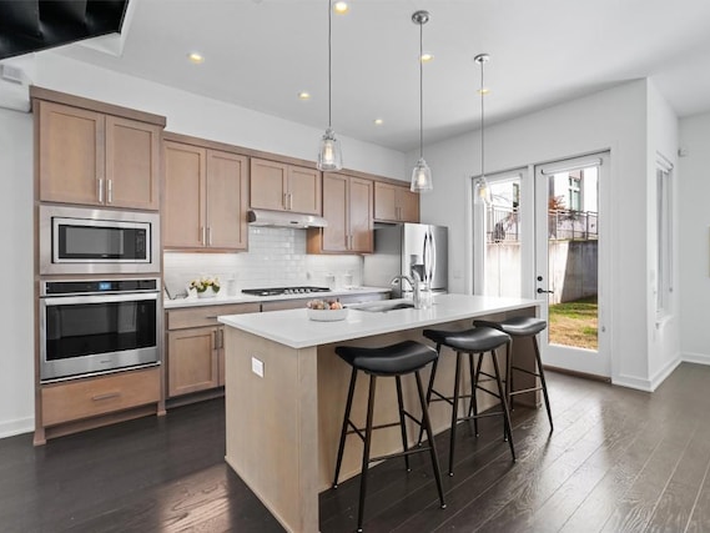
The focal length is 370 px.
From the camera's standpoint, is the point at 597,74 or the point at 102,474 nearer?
the point at 102,474

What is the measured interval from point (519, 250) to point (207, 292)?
3.69 m

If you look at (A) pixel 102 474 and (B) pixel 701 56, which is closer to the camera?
(A) pixel 102 474

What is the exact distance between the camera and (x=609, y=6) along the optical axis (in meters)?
2.59

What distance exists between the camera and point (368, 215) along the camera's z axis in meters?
5.08

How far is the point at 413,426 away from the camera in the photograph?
8.47 feet

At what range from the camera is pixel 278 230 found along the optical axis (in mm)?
4502

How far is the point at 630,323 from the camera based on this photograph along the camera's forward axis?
3.78m

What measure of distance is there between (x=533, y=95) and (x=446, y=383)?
124 inches

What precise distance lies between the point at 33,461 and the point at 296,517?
6.26 feet

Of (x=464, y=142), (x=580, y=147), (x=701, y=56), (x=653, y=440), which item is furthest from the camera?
(x=464, y=142)

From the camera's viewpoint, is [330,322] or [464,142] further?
[464,142]

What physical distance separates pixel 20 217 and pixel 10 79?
100 cm

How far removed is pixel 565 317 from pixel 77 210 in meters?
4.89

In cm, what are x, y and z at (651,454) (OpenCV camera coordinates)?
(190, 121, 244)

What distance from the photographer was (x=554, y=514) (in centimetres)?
187

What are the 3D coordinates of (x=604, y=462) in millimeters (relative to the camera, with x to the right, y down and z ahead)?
(1540, 1211, 2342)

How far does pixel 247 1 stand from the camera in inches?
96.4

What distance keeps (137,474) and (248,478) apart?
698 millimetres

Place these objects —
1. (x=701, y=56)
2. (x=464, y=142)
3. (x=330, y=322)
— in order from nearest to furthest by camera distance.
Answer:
(x=330, y=322) < (x=701, y=56) < (x=464, y=142)

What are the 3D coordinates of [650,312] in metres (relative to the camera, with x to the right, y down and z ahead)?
(2.89, 0.45, 3.72)

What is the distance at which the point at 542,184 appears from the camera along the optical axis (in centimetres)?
447

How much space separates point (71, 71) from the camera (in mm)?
3099
